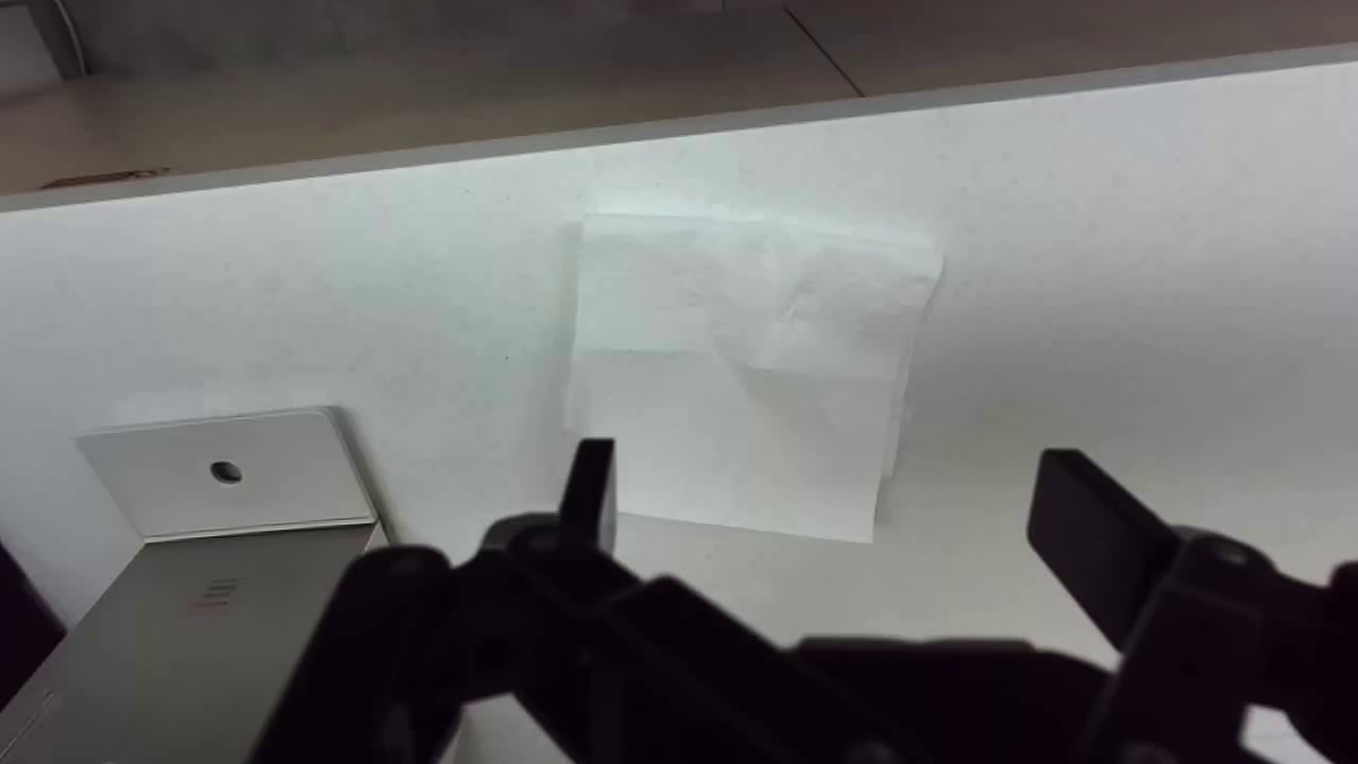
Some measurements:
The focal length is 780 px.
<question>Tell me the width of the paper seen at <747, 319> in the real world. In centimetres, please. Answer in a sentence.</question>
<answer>The breadth of the paper seen at <747, 319> is about 22.0 centimetres.</answer>
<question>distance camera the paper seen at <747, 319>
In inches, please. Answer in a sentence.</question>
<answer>The distance between the lens and the paper seen at <747, 319> is 19.3 inches.</answer>
